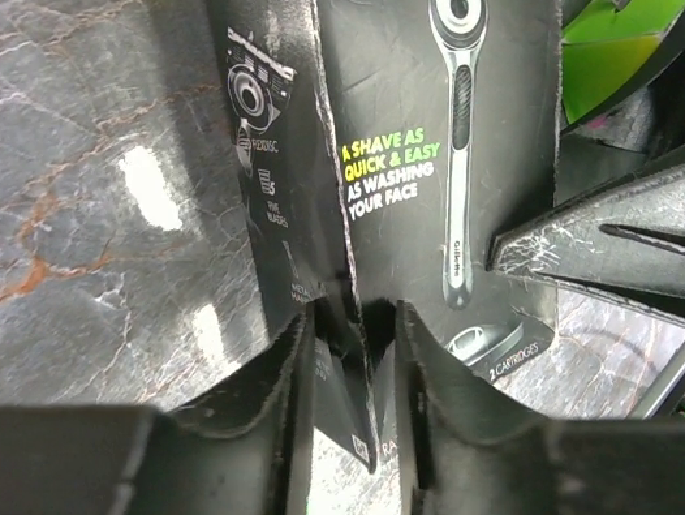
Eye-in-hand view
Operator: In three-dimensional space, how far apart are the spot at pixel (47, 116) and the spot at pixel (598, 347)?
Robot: 13.4 inches
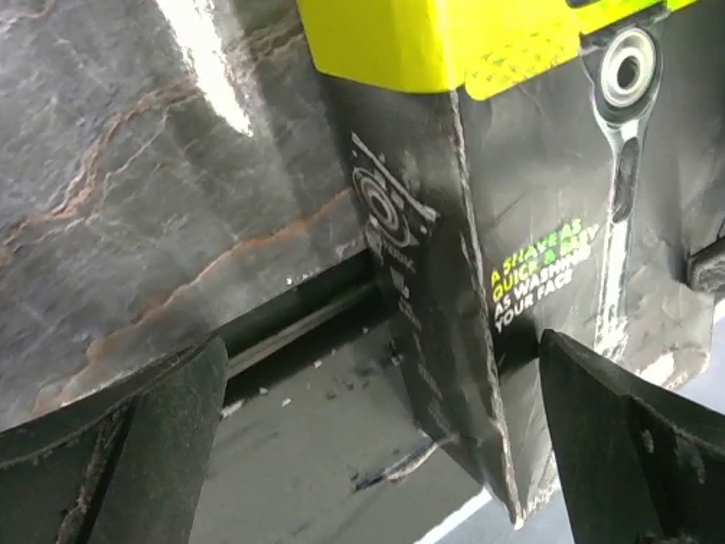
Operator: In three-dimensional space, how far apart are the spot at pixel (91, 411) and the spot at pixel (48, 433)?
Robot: 0.4 inches
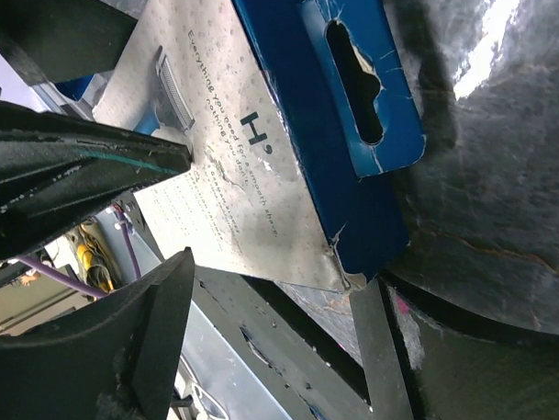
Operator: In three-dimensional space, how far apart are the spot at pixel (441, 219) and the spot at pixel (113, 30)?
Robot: 6.7 inches
